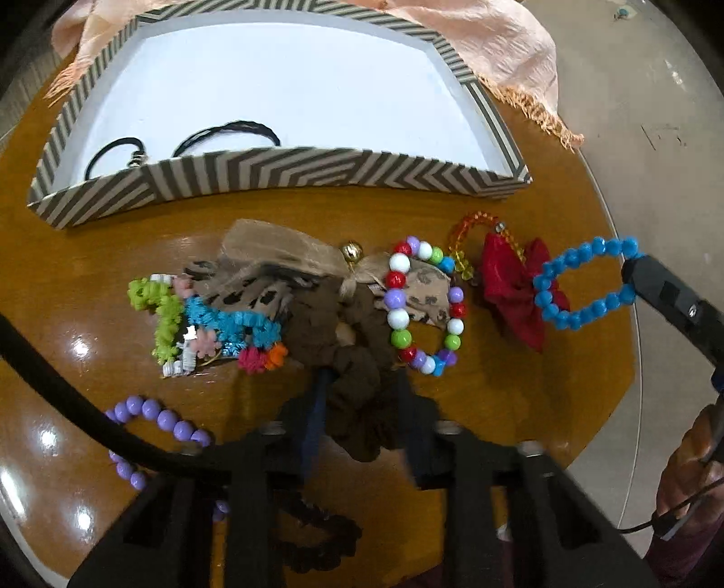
### Depth reading at the spot at pixel x=421, y=453? A rough figure will do. Spell it out.
Seven centimetres.

### From this vantage point, how far off is the spot at pixel x=229, y=161? A rough figure will do. Spell it out.
Ten centimetres.

### From the viewpoint of this shot, is the spot at pixel x=405, y=245 under 5.7 centimetres away? Return a boolean.
False

### Need the farther of the spot at pixel x=254, y=194 and the spot at pixel x=527, y=219 from the camera.
The spot at pixel x=527, y=219.

### Tell me how far into the scene the spot at pixel x=164, y=252 sits, measured from the camera. A rough figure will do. Spell it out.
Eleven centimetres.

### Checking: how far is the spot at pixel x=335, y=296 from my camera right now? A rough figure will do. Spell it out.
Twelve centimetres.

